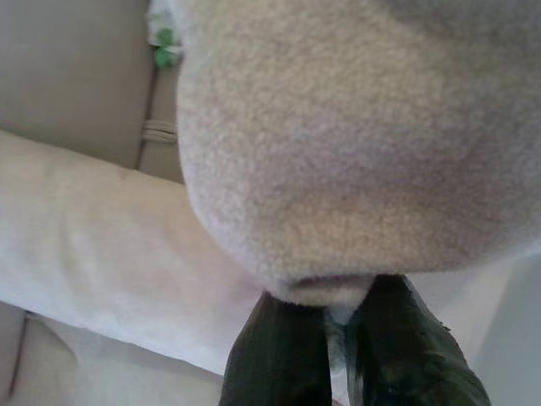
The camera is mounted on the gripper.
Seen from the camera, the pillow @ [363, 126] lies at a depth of 5.4cm.
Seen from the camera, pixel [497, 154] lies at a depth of 5.4cm.
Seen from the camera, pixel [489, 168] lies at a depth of 5.4cm.
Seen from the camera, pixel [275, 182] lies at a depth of 5.7cm.
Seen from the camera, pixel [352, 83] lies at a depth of 5.4cm.
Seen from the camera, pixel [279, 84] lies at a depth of 5.4cm.
